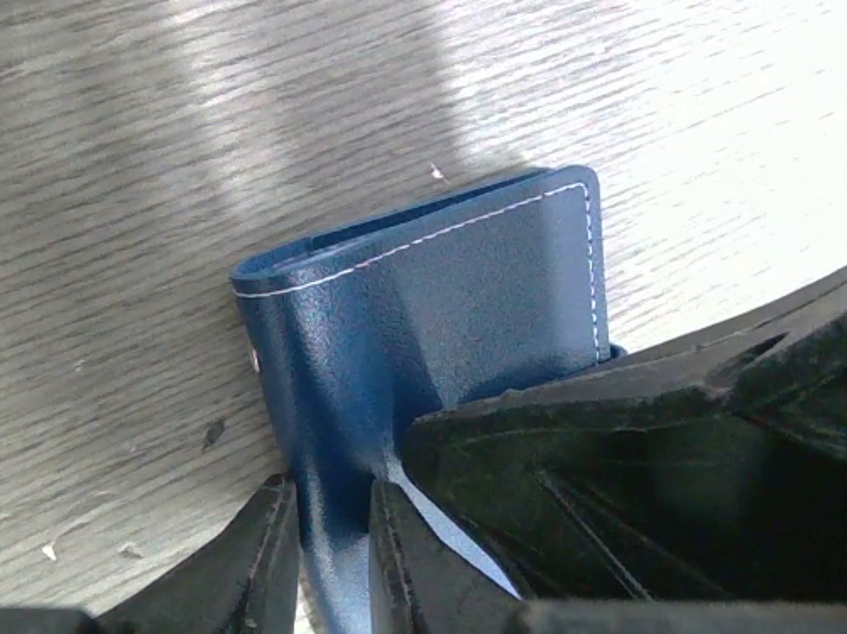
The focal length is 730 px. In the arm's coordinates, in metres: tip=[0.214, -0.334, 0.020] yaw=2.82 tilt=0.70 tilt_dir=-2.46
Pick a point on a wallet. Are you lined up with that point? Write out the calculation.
Wallet: pixel (428, 308)
Spot straight below the gripper: (326, 497)
Offset right in the picture ≈ 0.016 m
Offset up in the picture ≈ 0.039 m
Picture right, in the arm's axes = (cos(yaw), sin(yaw)) = (cos(2.82), sin(2.82)) = (-0.949, 0.316)
Picture up, in the arm's axes = (-sin(yaw), cos(yaw)) = (-0.316, -0.949)
Move = offset right · picture right + offset up · picture up = 0.016 · (-0.949, 0.316) + 0.039 · (-0.316, -0.949) = (-0.028, -0.032) m
Target = tip + move = (0.214, -0.334) + (-0.028, -0.032) = (0.186, -0.366) m
Length of the move = √((-0.028)² + (-0.032)²) = 0.043 m
Lined up (within 0.02 m)? 0.043 ≥ 0.02, so no
